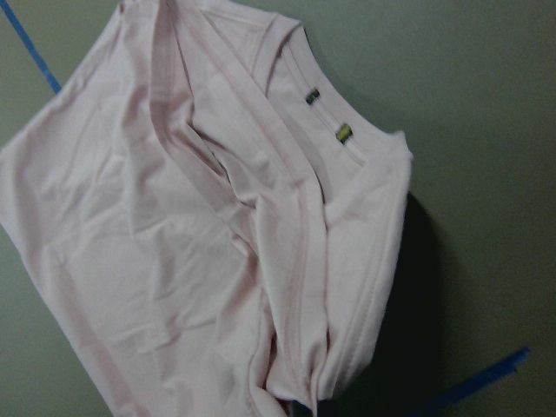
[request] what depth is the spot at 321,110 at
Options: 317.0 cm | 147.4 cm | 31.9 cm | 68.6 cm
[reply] 31.9 cm
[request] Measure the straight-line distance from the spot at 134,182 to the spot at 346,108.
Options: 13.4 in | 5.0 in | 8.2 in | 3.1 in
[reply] 8.2 in
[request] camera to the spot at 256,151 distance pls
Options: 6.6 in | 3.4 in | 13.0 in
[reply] 13.0 in
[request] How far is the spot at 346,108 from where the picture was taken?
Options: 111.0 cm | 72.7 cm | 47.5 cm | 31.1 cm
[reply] 31.1 cm
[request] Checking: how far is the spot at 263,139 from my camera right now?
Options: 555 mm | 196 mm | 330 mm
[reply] 330 mm
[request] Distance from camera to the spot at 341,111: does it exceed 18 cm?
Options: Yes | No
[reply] Yes
